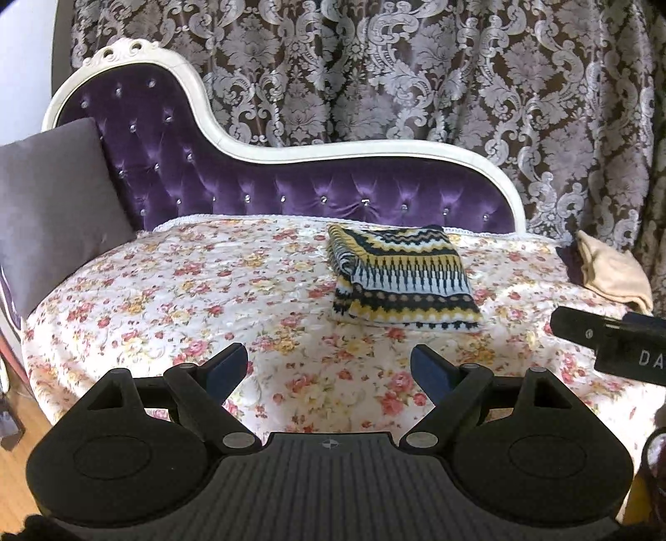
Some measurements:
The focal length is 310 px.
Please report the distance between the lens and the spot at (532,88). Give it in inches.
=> 19.5
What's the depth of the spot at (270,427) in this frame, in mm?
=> 276
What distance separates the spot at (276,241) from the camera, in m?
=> 0.596
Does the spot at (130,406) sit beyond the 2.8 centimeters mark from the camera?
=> Yes
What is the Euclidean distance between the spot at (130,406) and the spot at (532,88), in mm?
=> 821
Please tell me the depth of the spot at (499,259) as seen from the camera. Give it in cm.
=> 54.9
